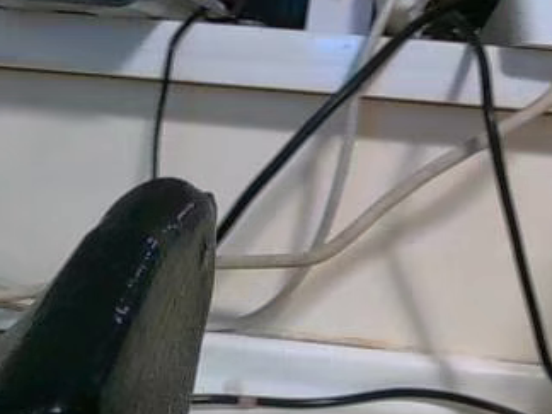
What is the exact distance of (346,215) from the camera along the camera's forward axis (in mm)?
433

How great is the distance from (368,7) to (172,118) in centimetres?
14.8

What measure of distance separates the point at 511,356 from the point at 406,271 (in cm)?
9.3

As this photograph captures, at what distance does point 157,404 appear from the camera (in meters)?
0.076

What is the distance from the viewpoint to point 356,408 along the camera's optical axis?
44.8 centimetres

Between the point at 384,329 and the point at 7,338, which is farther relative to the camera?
the point at 384,329

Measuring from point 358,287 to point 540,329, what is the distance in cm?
12.3

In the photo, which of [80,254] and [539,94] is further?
[539,94]

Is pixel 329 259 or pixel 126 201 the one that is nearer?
pixel 126 201

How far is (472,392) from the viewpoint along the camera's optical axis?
17.49 inches

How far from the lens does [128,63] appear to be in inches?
16.88

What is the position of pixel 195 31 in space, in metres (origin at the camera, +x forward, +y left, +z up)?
(0.411, 0.048, 0.106)

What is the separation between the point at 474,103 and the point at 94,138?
24.7 centimetres

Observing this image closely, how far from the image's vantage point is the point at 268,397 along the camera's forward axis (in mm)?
448

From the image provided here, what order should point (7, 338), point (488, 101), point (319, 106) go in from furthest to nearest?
point (319, 106) > point (488, 101) > point (7, 338)

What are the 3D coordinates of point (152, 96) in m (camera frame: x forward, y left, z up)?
(0.449, 0.079, 0.072)

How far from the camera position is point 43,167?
47.3 cm

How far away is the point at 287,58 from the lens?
1.315ft

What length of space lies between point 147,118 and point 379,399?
23.7cm

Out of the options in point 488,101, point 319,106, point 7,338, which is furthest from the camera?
point 319,106

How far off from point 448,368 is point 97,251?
0.412m

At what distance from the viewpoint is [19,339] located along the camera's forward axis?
2.63 inches

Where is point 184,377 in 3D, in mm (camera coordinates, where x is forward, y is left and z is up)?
(89, 11, -21)
